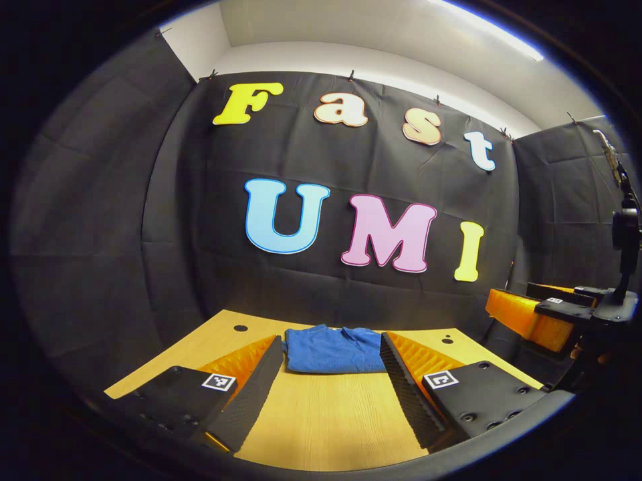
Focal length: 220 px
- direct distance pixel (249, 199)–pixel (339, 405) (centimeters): 81.2
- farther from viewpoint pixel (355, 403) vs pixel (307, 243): pixel (307, 243)
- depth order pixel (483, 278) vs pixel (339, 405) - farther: pixel (483, 278)
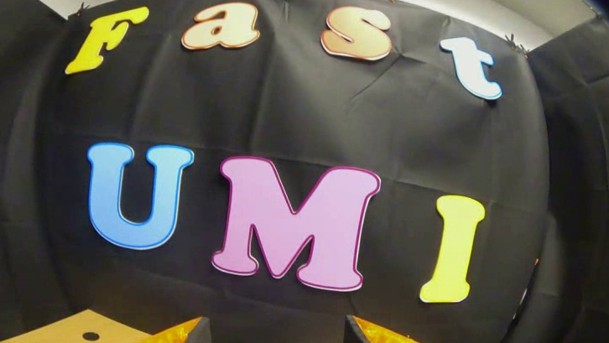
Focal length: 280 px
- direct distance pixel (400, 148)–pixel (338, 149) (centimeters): 15.5
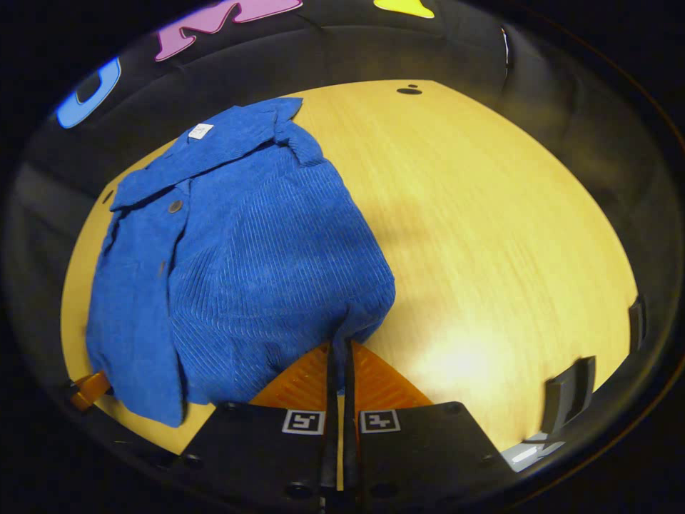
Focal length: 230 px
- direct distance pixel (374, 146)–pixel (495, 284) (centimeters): 23.8
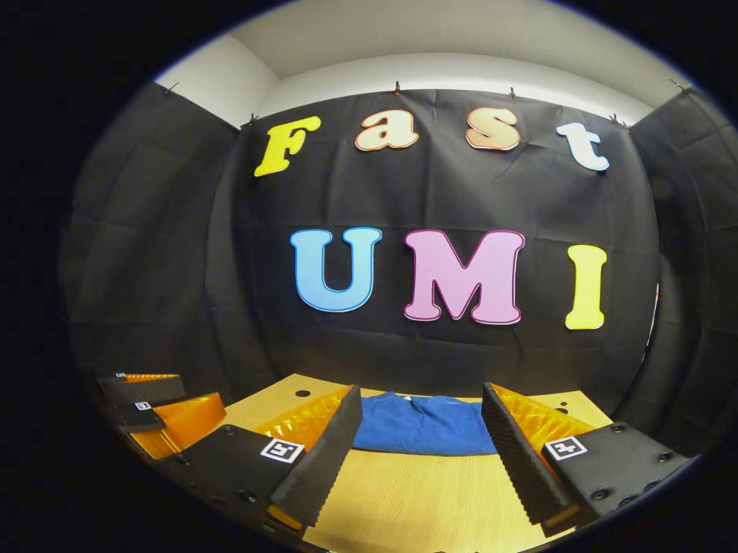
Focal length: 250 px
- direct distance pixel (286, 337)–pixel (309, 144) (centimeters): 86.9
